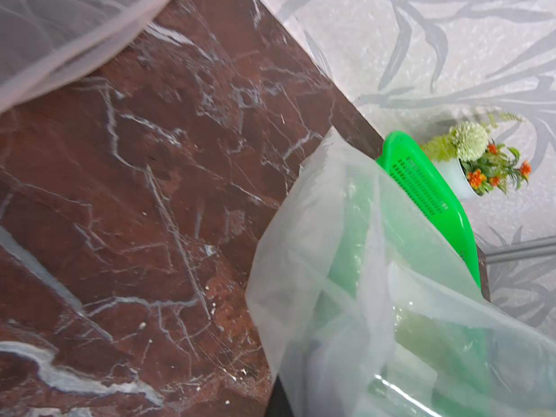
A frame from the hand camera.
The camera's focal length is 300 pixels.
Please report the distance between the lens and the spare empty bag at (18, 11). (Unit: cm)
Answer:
23.8
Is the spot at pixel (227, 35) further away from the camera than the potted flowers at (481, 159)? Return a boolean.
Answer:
false
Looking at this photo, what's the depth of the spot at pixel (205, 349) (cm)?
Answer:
28.2
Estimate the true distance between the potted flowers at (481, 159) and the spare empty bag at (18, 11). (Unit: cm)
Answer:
62.3
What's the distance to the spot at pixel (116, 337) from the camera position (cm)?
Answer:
24.4
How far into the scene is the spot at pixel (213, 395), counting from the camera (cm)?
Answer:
27.6
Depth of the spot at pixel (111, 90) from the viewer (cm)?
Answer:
28.3
